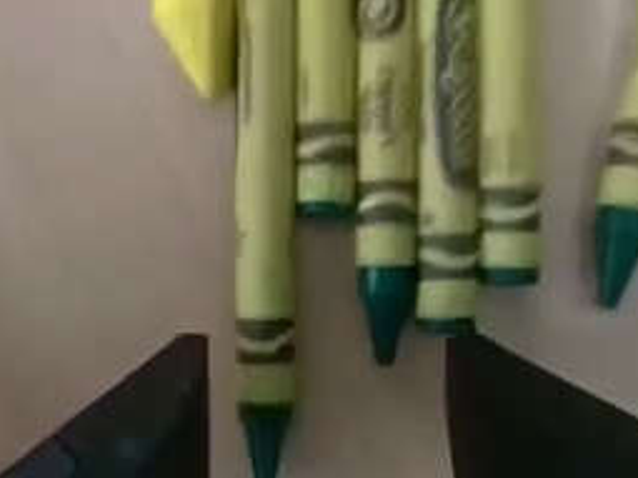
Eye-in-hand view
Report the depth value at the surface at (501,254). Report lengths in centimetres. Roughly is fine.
12 centimetres
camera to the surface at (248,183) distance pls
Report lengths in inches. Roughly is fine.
5 inches
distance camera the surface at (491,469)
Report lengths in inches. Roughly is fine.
4 inches
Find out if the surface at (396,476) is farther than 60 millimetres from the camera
yep
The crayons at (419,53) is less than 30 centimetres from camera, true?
yep
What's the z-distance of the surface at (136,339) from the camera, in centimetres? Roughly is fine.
12 centimetres
